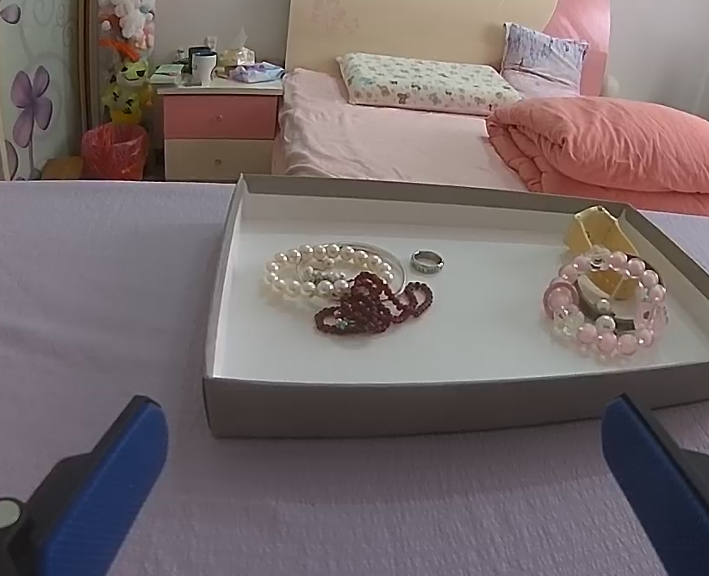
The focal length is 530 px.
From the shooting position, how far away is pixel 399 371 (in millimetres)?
265

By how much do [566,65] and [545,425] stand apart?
88.83 inches

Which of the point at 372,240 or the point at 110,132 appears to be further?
the point at 110,132

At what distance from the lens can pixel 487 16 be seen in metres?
2.025

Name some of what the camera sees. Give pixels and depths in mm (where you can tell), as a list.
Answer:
- white pearl bracelet (325, 269)
- dark red bead strand (372, 305)
- shallow grey tray (475, 409): 223 mm
- small silver ring (428, 260)

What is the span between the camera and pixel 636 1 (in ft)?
6.918

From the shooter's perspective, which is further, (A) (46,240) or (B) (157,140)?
(B) (157,140)

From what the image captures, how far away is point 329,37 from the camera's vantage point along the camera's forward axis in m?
1.995

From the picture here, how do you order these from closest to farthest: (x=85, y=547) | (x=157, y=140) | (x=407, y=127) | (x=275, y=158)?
(x=85, y=547)
(x=407, y=127)
(x=275, y=158)
(x=157, y=140)

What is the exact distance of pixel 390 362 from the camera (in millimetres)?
270

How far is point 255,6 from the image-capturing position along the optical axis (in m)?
1.942

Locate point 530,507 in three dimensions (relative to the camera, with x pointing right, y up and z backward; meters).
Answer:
(0.073, -0.094, -0.201)

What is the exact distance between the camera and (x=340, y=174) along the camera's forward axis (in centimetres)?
126.2

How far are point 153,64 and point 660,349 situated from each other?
7.320 ft

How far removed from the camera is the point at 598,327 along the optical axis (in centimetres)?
30.0

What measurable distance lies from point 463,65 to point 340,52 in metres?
0.520

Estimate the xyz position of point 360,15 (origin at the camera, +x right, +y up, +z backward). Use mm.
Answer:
(13, 1107, -1964)

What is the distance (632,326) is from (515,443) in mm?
128
